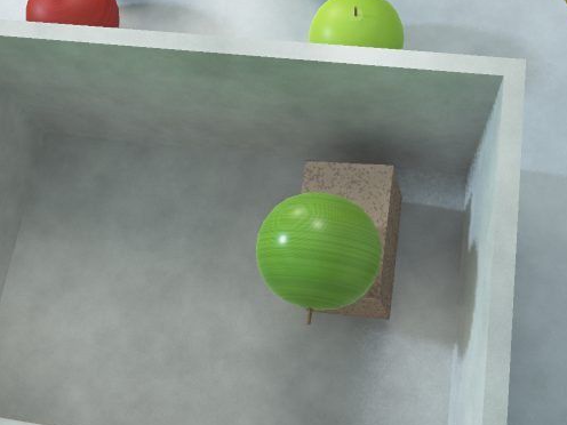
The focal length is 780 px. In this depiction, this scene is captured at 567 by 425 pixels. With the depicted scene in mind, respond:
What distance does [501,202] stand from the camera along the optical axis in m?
0.435

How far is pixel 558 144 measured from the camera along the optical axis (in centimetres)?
62.2

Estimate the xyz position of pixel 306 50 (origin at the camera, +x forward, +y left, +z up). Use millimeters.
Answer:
(476, -14, 100)

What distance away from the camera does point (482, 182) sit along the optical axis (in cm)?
50.6

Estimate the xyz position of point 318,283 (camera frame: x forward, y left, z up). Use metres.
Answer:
(0.461, -0.021, -0.042)

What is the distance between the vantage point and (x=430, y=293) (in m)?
0.591

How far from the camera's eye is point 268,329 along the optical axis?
23.37 inches

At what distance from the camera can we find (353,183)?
1.797ft

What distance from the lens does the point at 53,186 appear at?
2.121ft

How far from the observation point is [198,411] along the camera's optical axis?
57.9cm

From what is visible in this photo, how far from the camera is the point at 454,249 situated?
600 millimetres

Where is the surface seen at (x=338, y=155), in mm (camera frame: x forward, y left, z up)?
(616, -44, 45)
